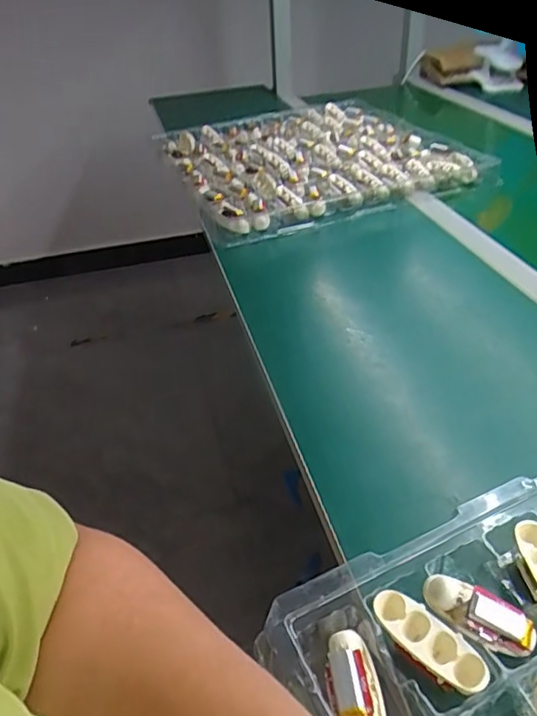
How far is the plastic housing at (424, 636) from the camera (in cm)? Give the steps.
Edges: (379, 592), (484, 690)
Actual span ~ 7.7 cm
Span in pixels = sqrt((484 - 379)**2 + (690 - 592)**2) = 144 px
Focal length ~ 550 px
Depth = focal length * actual span / span in pixels = 550 * 7.7 / 144 = 29.4 cm
